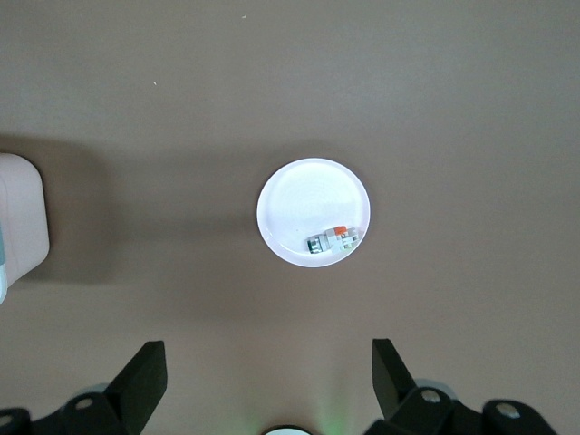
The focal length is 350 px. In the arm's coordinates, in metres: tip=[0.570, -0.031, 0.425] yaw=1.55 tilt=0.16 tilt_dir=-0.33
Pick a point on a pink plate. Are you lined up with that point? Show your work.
Pink plate: pixel (299, 200)
Going straight down, the gripper lands at: (295, 185)
Gap right in the image ≈ 0.007 m
Gap up in the image ≈ -0.025 m
Image right, in the arm's axes = (cos(yaw), sin(yaw)) = (cos(1.55), sin(1.55)) = (0.021, 1.000)
Image up, in the arm's axes = (-sin(yaw), cos(yaw)) = (-1.000, 0.021)
Move = gap right × image right + gap up × image up = 0.007 × (0.021, 1.000) + (-0.025) × (-1.000, 0.021) = (0.025, 0.006) m
Goal = tip + move = (0.570, -0.031) + (0.025, 0.006) = (0.595, -0.025) m
Length of the move = √(0.025² + 0.006²) = 0.026 m
Lined up (within 0.02 m)? 0.026 ≥ 0.02, so no
